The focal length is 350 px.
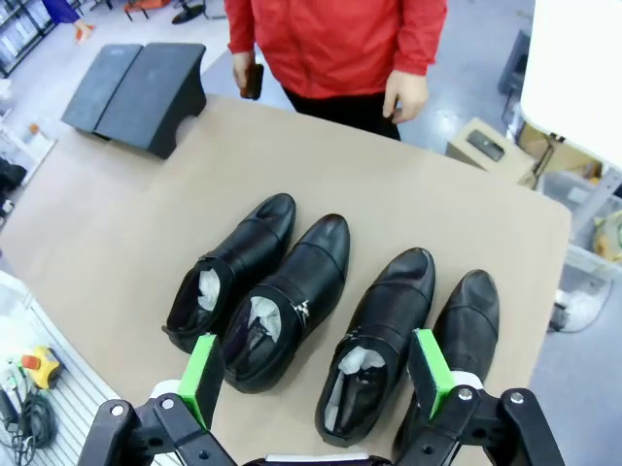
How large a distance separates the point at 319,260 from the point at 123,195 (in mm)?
454

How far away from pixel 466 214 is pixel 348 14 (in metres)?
0.43

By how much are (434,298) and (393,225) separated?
12.5cm

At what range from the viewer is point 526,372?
38.8 centimetres

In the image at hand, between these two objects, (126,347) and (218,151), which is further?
(218,151)

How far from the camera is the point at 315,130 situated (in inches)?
24.49

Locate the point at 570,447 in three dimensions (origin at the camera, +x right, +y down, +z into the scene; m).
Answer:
(1.065, 0.851, 0.973)

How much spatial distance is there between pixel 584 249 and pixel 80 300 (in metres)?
1.83

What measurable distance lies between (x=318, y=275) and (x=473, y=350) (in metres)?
0.21

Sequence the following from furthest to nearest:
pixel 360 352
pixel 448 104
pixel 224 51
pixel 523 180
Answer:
pixel 224 51, pixel 448 104, pixel 523 180, pixel 360 352

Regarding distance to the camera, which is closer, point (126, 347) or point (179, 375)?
point (179, 375)

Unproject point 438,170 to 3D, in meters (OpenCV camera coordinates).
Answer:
(0.207, -0.113, 0.541)

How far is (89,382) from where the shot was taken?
63.5cm

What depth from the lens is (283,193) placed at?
0.54 meters

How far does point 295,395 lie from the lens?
438mm

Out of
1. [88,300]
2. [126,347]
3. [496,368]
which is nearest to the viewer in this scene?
[496,368]

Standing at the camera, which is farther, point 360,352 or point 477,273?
point 477,273

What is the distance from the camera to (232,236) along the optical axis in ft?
1.62

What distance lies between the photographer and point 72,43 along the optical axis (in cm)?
338.8

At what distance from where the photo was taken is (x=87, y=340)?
20.83 inches

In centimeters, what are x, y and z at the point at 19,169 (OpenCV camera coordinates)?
(-255.3, -61.8, 228.3)

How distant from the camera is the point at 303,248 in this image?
1.562ft

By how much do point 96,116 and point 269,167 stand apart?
474mm
